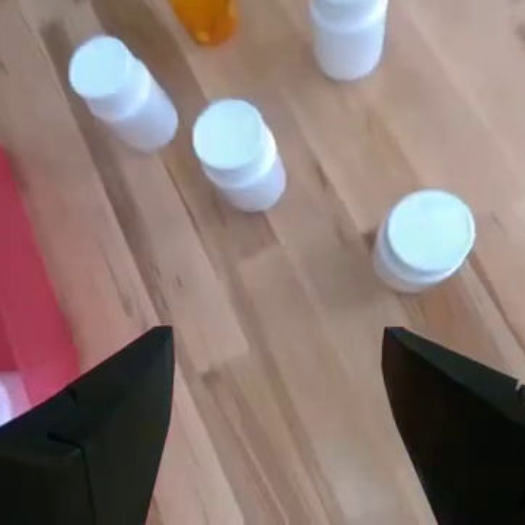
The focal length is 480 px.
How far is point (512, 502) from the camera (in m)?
0.064
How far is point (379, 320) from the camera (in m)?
0.266
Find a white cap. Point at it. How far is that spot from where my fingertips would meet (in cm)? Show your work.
Where the fingertips would meet: at (283, 343), depth ~ 10.9 cm
White cap: at (430, 220), depth ~ 20.0 cm
Ahead = object depth - fingertip depth = 20.0 - 10.9 = 9.1 cm
Right of the fingertips ~ 7.1 cm
Down from the fingertips ~ -3.6 cm
Total distance = sqrt(ahead**2 + right**2 + down**2) = sqrt(9.1**2 + 7.1**2 + (-3.6)**2) = 12.1 cm
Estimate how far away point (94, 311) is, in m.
0.304
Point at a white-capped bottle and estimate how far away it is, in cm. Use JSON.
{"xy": [113, 82], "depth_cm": 24.7}
